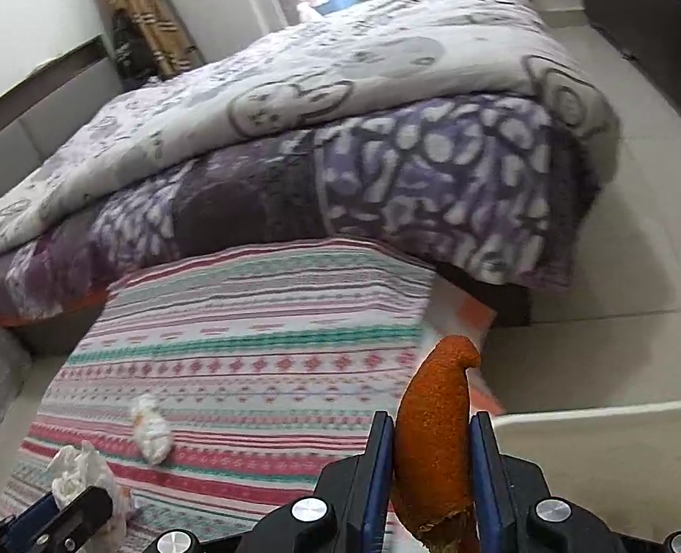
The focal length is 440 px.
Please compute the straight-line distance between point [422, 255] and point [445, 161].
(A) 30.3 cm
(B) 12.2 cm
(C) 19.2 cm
B
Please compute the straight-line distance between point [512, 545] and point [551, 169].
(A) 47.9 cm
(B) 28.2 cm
A
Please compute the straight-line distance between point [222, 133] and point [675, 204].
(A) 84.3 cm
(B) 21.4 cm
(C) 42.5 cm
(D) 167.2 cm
A
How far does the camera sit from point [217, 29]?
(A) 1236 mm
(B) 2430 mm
B
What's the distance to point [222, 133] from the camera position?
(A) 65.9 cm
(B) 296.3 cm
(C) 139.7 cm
A
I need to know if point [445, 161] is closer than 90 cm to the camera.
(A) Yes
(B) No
A
